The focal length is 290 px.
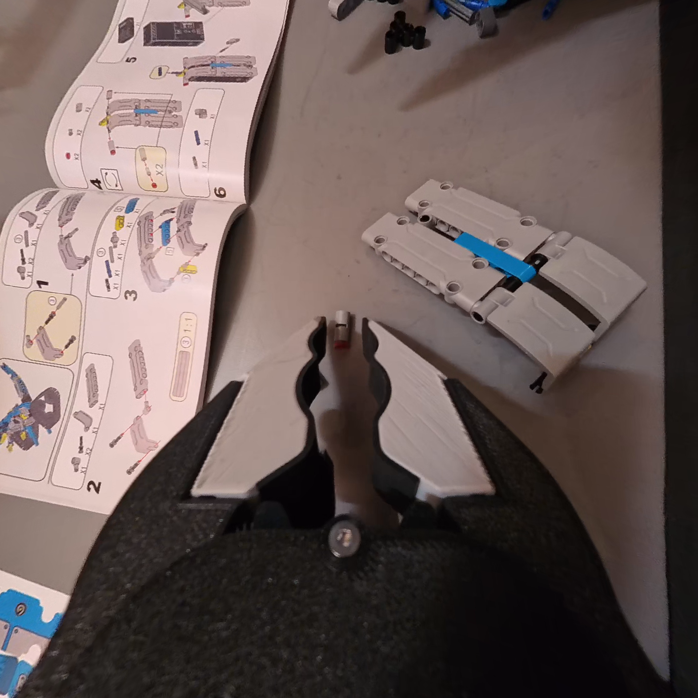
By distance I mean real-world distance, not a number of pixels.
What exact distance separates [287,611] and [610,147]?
0.251 meters

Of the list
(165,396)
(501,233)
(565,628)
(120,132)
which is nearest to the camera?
(565,628)

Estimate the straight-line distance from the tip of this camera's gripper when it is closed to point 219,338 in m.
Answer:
0.075

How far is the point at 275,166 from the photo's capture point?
18.2 centimetres

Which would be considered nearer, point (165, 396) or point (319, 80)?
point (165, 396)

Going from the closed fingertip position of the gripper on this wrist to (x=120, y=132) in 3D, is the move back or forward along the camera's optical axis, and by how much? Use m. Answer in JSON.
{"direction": "forward", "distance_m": 0.024}

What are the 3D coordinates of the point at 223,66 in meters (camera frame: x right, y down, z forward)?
(-0.080, -0.181, 0.188)

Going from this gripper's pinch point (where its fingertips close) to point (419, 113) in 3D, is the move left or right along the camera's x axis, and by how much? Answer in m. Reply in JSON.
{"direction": "right", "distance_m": 0.044}

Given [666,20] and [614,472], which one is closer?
[614,472]

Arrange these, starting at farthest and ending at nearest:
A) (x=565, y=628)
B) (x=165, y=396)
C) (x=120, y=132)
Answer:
(x=120, y=132), (x=165, y=396), (x=565, y=628)

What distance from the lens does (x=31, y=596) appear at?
14.7 centimetres

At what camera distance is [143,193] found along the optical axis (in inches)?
7.15

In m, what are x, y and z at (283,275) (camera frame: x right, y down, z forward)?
(-0.038, -0.043, 0.169)

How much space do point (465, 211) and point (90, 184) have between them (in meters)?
0.226

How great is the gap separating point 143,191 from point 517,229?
0.701 feet

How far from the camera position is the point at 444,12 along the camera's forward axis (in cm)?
18.7

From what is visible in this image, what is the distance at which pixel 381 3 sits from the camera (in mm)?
198

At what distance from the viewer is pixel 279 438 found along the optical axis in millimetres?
75

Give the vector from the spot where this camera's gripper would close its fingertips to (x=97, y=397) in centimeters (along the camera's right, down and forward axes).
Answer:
(-13.6, 4.1, 0.5)

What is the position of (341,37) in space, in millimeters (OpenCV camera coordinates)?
(-5, -208, 195)

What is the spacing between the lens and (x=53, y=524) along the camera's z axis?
15.2 centimetres

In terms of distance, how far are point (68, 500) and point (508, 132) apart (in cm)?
31.8

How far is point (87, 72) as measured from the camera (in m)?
0.194

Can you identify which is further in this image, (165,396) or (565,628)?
(165,396)

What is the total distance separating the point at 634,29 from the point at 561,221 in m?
0.138

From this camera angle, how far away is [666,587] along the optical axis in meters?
0.127
